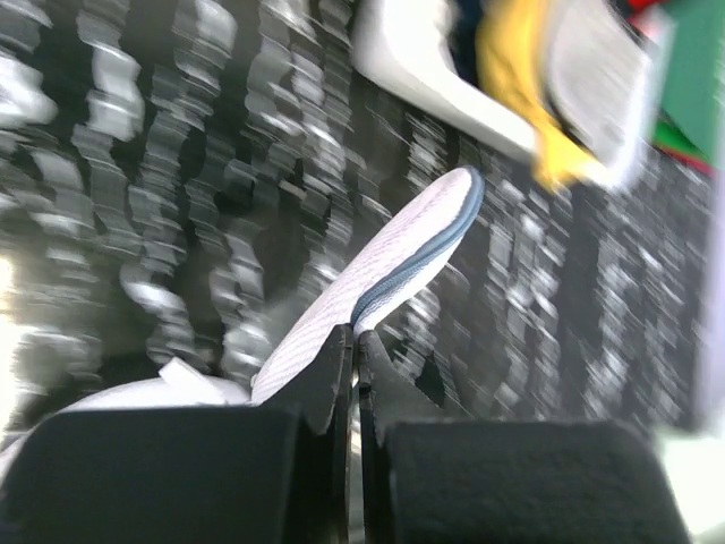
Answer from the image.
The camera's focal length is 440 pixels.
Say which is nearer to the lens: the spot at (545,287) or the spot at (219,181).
Weighing the spot at (545,287) against the spot at (219,181) for camera distance, the nearer is the spot at (219,181).
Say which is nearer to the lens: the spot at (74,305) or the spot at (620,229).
Weighing the spot at (74,305) against the spot at (620,229) for camera distance, the nearer is the spot at (74,305).
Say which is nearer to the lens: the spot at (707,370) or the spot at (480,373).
Weighing the spot at (707,370) against the spot at (480,373) for camera distance, the nearer is the spot at (480,373).
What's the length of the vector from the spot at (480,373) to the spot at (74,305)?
Straight-line distance, the spot at (480,373) to the spot at (74,305): 35.2cm.
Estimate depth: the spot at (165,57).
The depth of the spot at (165,57) is 28.1cm.
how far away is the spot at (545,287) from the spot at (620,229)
The 3D distance between the spot at (620,229) and the spot at (545,287) comes to 15.6cm.
